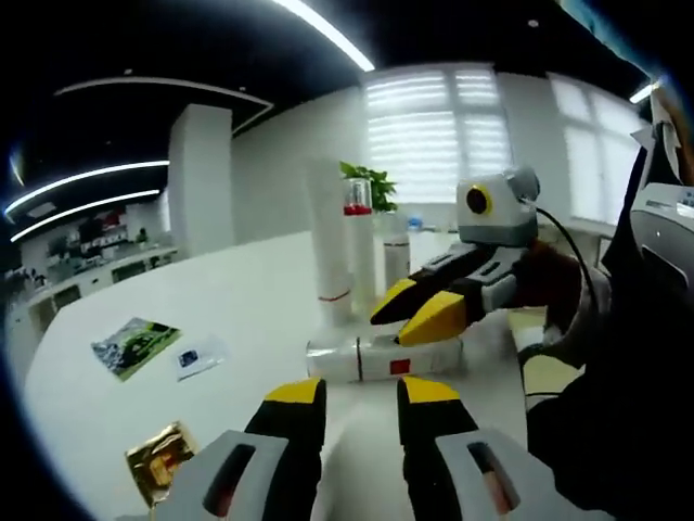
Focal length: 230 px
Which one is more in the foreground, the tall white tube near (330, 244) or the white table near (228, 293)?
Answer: The tall white tube.
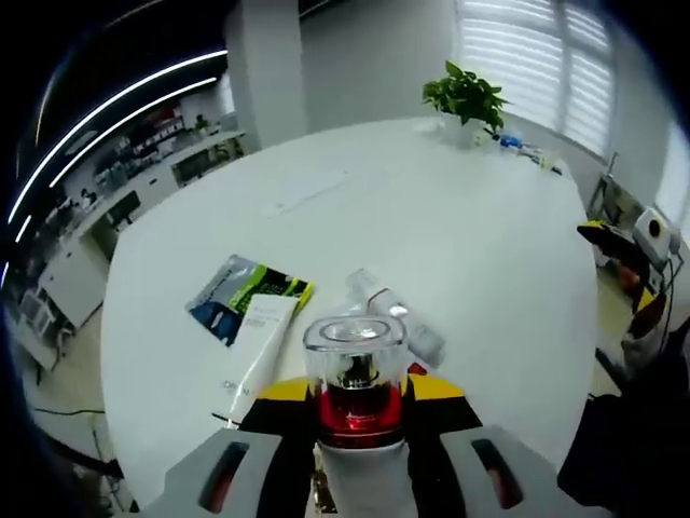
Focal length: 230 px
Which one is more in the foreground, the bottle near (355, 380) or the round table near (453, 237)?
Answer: The bottle.
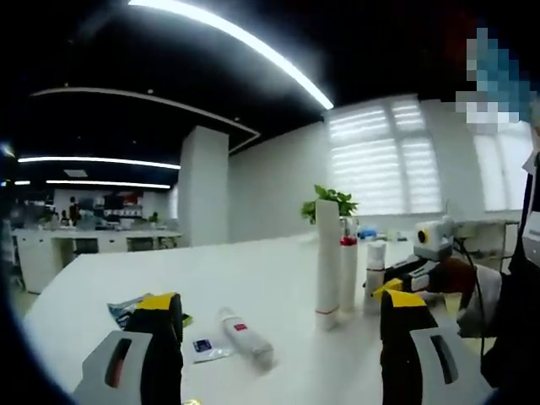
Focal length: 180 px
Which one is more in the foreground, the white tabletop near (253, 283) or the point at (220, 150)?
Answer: The white tabletop near (253, 283).
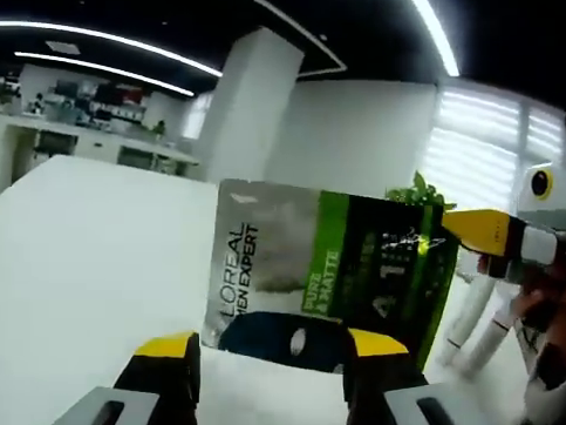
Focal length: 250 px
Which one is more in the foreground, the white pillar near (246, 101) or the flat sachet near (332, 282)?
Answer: The flat sachet.
